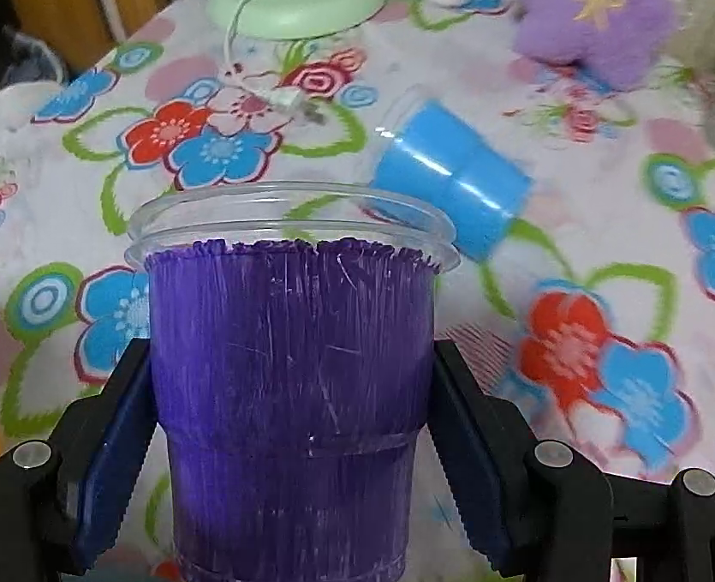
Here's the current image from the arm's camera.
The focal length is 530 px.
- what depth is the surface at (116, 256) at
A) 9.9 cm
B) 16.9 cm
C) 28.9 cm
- C) 28.9 cm
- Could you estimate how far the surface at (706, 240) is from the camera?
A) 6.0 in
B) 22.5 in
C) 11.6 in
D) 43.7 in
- C) 11.6 in
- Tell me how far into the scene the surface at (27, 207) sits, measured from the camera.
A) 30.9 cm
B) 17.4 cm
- A) 30.9 cm
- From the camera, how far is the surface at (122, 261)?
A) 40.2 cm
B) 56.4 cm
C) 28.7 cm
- C) 28.7 cm
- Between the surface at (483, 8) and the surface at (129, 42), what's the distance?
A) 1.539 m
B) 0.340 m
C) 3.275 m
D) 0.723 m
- B) 0.340 m
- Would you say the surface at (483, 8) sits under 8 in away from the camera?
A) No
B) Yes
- A) No
